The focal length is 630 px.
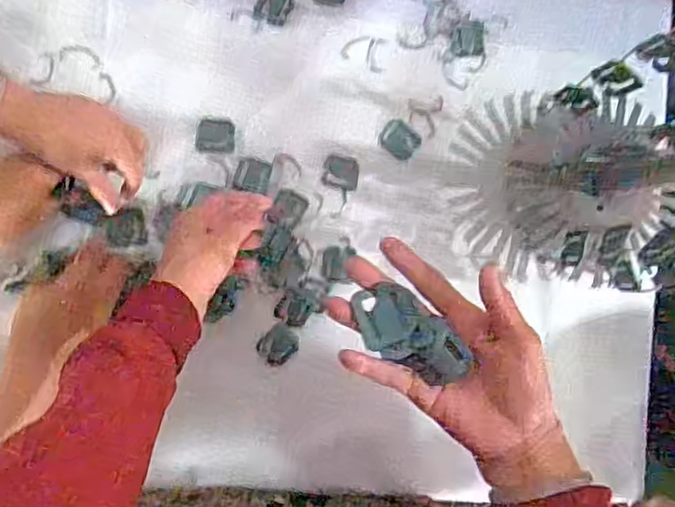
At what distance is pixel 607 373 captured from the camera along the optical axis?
727 millimetres

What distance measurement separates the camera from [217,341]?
647mm

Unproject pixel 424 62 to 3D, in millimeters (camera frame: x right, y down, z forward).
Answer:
(95, -209, 693)

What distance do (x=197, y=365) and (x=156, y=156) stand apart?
0.711 feet

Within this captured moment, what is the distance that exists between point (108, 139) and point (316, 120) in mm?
216

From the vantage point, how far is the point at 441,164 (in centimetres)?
69.1

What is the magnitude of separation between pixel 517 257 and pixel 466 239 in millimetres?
61

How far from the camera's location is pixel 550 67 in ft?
2.31

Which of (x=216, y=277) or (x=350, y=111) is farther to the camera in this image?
(x=350, y=111)

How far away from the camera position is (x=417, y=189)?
2.247 ft

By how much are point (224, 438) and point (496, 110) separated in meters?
0.46

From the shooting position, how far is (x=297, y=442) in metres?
0.65

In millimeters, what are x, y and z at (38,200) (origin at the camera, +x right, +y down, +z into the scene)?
(-261, -46, 552)

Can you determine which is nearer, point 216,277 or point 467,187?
point 216,277

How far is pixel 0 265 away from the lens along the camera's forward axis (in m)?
0.61

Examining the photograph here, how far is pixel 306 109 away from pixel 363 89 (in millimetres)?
66

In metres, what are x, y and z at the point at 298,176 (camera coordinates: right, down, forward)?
(-0.040, -0.081, 0.664)

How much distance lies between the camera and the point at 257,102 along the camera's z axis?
0.66 meters

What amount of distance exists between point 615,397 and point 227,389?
1.451 ft

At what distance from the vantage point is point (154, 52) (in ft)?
2.13

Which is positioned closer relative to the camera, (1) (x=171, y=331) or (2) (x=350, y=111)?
(1) (x=171, y=331)
